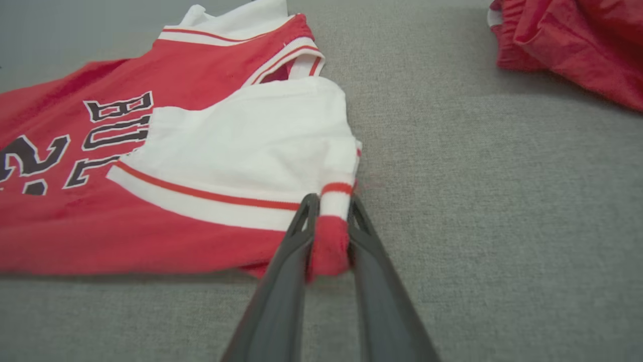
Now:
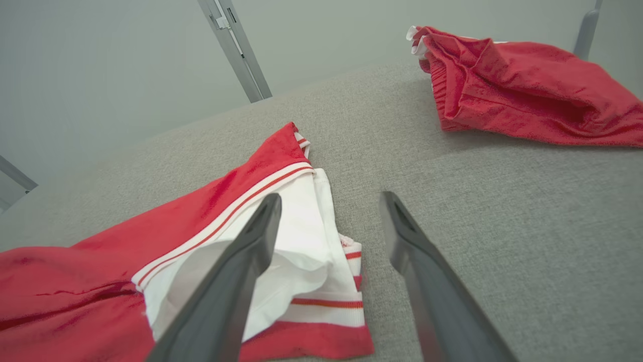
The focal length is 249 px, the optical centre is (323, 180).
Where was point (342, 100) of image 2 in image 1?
[372, 14]
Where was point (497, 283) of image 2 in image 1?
[537, 252]
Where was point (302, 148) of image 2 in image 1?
[316, 57]
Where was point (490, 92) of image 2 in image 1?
[577, 21]
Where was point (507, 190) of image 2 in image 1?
[565, 148]
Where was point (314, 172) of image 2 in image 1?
[330, 84]
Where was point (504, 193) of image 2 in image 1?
[561, 151]
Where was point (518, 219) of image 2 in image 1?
[573, 183]
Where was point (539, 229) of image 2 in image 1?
[596, 199]
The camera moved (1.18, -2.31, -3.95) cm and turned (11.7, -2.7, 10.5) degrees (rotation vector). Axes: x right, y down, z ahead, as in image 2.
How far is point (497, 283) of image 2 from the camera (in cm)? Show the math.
Same point in image 1: (537, 252)
Lens distortion: small
With the camera's turn undone = (537, 252) rotated by (-11.7, 2.7, -10.5) degrees = (590, 268)
Disparity in x = 590 - 497 = 93 px
Pixels from centre = 590 - 323 = 267 px
Depth = (focal length · move right - pixels from centre · move ahead) / disparity = (249 · 1.18 - 267 · (-3.95)) / 93 = (293.82 - (-1054.65)) / 93 = 1348.47 / 93 = 14.5 cm
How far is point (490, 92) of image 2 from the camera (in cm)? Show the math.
Same point in image 1: (577, 21)
Lens distortion: too large to triangulate
Depth by eye ≈ 18.7 cm
